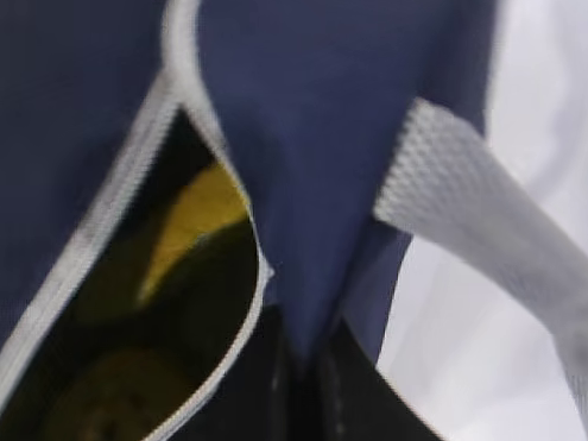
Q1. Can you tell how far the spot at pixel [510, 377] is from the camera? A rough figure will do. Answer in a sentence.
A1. From the lens, the spot at pixel [510, 377] is about 32 cm away.

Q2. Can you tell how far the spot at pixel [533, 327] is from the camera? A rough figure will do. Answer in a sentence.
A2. From the lens, the spot at pixel [533, 327] is about 32 cm away.

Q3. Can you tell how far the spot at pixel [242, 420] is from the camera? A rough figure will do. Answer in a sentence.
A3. From the lens, the spot at pixel [242, 420] is about 8 cm away.

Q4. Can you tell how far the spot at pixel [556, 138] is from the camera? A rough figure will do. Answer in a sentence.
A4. From the lens, the spot at pixel [556, 138] is about 33 cm away.

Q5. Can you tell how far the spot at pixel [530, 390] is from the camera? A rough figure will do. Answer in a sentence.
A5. From the lens, the spot at pixel [530, 390] is about 32 cm away.

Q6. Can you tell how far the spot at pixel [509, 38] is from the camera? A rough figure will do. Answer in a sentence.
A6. From the lens, the spot at pixel [509, 38] is about 33 cm away.

